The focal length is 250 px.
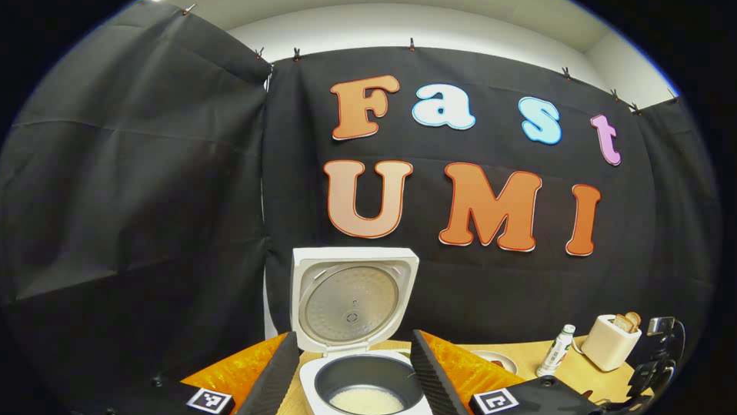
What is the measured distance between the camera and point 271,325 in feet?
2.997

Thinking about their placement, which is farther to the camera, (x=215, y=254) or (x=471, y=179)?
(x=471, y=179)

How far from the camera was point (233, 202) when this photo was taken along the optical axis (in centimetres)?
79.0

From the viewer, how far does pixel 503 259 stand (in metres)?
0.771

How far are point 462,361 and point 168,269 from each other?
72.8 centimetres

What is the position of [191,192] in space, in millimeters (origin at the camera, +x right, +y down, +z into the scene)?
(-529, -71, 606)

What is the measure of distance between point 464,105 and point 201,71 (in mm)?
970

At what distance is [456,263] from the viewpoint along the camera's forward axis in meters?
0.805

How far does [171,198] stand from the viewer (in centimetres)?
53.1

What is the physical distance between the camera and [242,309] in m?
0.760

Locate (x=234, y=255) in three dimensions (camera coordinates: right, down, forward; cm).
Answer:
(-48.0, 18.4, 77.0)

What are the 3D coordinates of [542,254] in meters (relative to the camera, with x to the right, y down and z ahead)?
(0.658, 0.173, 0.740)

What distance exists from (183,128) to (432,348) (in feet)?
2.737

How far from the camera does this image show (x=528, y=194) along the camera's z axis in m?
0.760

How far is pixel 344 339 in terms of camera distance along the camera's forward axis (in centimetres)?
41.6

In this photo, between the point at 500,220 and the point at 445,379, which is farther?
the point at 500,220

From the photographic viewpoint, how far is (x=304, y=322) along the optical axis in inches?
14.53

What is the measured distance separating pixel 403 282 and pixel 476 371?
36.8 centimetres

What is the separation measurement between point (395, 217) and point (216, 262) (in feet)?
2.105

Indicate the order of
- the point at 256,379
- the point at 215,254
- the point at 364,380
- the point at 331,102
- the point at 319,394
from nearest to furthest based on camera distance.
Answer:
the point at 256,379 → the point at 319,394 → the point at 364,380 → the point at 215,254 → the point at 331,102

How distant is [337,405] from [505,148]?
101.2cm

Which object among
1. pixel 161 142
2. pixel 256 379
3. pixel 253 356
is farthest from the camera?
pixel 161 142

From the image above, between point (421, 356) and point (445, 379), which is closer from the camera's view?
point (445, 379)
